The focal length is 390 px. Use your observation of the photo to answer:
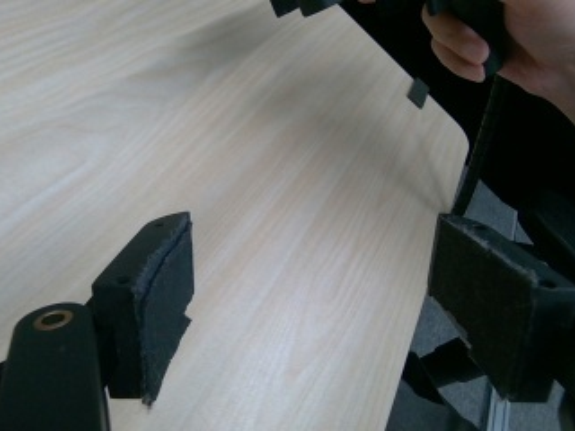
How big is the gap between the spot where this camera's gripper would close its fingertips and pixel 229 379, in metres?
0.12

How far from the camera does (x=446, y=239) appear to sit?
0.311 feet

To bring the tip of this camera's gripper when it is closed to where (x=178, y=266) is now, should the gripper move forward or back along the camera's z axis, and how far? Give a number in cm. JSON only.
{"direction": "back", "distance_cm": 2.5}

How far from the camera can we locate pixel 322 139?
12.35 inches

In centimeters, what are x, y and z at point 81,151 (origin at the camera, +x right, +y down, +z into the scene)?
(-11.1, -3.4, 20.7)

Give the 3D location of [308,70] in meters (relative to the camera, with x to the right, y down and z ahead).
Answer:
(0.018, -0.127, 0.343)

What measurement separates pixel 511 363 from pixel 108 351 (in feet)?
0.24

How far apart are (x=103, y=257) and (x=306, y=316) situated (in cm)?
11.9

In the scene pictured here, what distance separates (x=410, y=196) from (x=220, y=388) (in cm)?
22.9

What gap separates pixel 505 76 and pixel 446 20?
6.1 cm

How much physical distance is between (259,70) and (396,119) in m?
0.15

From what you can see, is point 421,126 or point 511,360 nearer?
point 511,360

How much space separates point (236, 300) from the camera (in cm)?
21.7

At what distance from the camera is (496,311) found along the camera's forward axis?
77mm

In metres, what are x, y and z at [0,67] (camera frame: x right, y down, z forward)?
(-0.153, -0.079, 0.203)

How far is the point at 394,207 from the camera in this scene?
324mm

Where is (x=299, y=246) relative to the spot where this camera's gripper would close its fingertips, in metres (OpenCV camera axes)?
(0.001, 0.013, 0.142)

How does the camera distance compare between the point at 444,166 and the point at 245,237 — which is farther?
the point at 444,166

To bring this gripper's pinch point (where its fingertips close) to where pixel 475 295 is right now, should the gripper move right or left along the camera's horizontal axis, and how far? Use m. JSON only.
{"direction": "right", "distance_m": 0.033}

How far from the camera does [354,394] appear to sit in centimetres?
23.0

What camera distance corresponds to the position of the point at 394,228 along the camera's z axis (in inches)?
12.29

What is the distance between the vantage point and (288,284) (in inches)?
9.40

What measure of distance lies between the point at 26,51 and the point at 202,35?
122 mm

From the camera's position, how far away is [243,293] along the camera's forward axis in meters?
0.22

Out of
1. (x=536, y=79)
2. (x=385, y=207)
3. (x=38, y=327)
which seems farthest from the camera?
(x=385, y=207)

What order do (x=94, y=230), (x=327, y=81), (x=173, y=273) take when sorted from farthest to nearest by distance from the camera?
1. (x=327, y=81)
2. (x=94, y=230)
3. (x=173, y=273)
